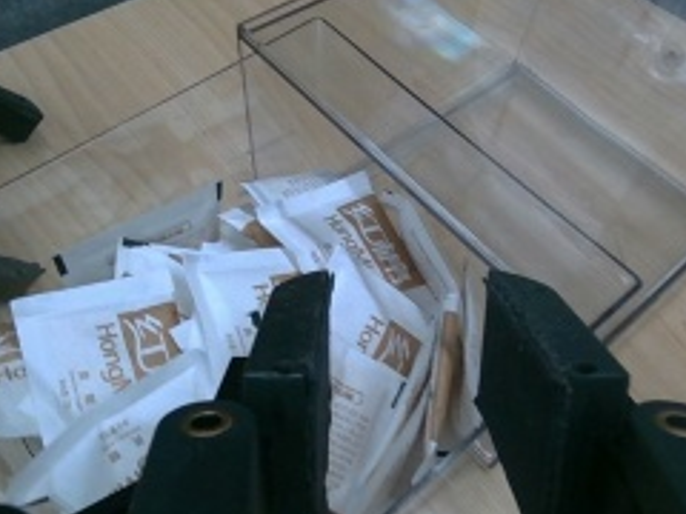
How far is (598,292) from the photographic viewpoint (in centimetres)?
16.9

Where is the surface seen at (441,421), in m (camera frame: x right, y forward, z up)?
(0.030, 0.186, -0.050)

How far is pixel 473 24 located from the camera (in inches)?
12.12

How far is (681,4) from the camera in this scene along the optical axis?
276 millimetres

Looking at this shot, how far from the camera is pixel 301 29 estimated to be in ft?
0.73

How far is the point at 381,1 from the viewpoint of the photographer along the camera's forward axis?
24.8 cm

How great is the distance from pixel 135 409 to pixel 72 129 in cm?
21.2

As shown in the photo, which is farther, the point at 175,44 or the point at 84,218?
the point at 175,44

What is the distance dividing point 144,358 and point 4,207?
0.06 m

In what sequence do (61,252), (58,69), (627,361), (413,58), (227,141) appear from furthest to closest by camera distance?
(58,69) > (413,58) > (627,361) > (227,141) > (61,252)

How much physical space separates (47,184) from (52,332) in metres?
0.05

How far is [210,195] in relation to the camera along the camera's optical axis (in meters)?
0.25

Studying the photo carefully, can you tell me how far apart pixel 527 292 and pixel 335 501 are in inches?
3.87

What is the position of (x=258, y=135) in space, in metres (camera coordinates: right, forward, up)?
(-0.032, 0.242, 0.047)

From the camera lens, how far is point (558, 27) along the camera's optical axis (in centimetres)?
33.5

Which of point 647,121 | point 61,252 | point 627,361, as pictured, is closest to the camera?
point 61,252

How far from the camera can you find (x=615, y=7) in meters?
0.30

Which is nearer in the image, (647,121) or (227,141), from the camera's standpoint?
(227,141)

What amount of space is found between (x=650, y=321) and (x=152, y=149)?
0.745 ft

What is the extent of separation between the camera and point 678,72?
29.5 centimetres

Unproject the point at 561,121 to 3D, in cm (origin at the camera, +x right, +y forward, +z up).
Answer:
(12.3, 34.8, 7.6)

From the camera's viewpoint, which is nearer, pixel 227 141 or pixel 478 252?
pixel 478 252

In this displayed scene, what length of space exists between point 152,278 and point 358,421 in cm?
8.5
